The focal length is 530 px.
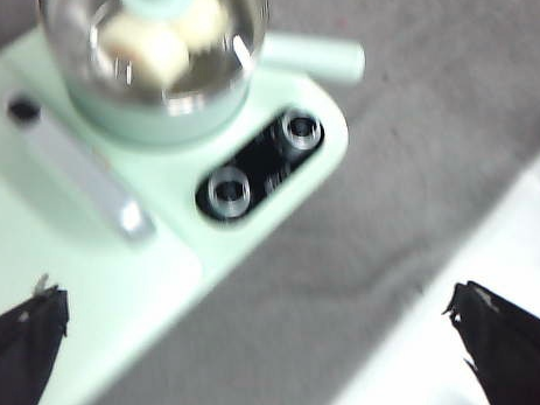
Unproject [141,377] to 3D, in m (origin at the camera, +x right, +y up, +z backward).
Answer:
(-0.104, -0.142, -0.438)

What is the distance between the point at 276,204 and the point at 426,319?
182 mm

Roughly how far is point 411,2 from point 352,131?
17.6 cm

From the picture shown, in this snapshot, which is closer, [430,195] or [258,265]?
[258,265]

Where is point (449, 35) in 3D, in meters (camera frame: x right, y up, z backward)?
(0.199, 0.185, -0.581)

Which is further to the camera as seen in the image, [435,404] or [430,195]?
[430,195]

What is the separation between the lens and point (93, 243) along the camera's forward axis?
1.222ft

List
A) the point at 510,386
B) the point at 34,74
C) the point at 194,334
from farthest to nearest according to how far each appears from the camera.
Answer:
1. the point at 194,334
2. the point at 34,74
3. the point at 510,386

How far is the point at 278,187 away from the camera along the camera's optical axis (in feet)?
1.437

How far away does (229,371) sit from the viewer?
0.452 m

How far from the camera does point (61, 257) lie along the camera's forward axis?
0.367 m

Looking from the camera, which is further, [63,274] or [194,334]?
[194,334]

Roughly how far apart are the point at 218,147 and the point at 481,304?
1.139ft

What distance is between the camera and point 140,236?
13.79 inches

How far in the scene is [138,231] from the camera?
0.347 m

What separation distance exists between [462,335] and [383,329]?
0.378m

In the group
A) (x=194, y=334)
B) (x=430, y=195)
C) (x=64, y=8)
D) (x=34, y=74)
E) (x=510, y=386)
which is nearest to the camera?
(x=510, y=386)

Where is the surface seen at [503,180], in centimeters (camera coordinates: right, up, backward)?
(23.8, 2.3, -54.6)

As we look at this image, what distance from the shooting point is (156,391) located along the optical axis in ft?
1.437

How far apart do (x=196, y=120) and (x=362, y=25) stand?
0.272m

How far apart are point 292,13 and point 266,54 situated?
0.177 metres

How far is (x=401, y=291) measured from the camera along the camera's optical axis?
496mm

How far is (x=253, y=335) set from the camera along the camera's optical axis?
1.518 feet
